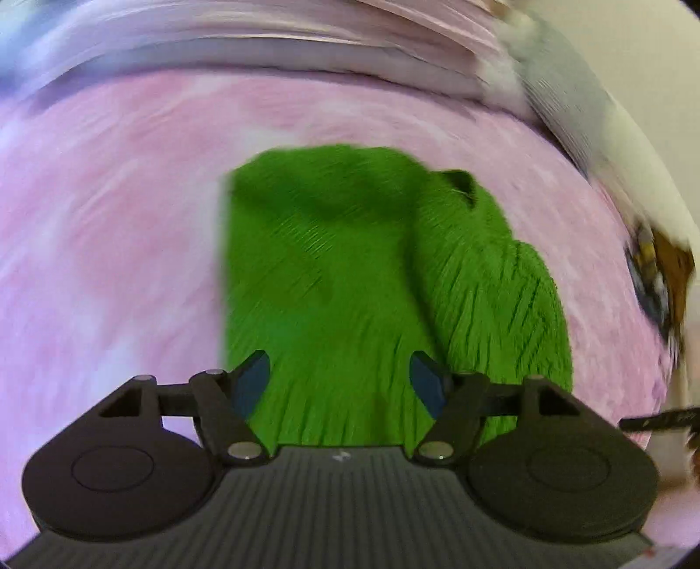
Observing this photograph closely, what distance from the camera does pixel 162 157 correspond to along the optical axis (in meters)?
0.242

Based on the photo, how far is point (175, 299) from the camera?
0.647 feet

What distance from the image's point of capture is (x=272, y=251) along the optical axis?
22.7 centimetres

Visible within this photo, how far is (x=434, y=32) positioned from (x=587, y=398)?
54.9 cm

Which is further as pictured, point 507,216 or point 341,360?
point 507,216

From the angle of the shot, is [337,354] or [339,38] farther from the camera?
[339,38]

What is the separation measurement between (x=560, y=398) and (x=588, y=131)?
100.8cm

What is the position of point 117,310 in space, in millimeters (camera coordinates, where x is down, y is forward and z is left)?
(20, 175, 145)

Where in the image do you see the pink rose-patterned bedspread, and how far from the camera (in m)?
[110, 244], 0.191 m

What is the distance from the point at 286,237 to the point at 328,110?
0.214 m

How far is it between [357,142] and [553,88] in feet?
2.277

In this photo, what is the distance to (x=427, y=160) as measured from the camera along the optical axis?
1.286 ft

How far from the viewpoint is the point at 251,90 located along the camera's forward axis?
326 mm

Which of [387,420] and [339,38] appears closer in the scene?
[387,420]

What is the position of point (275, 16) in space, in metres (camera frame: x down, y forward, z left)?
(-0.311, 0.290, 0.079)

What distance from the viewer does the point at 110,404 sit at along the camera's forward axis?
6.9 centimetres

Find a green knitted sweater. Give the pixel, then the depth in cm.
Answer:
[358,280], 23.5 cm

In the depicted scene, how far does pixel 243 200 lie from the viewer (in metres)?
0.239

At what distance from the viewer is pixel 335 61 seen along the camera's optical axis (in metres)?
0.382
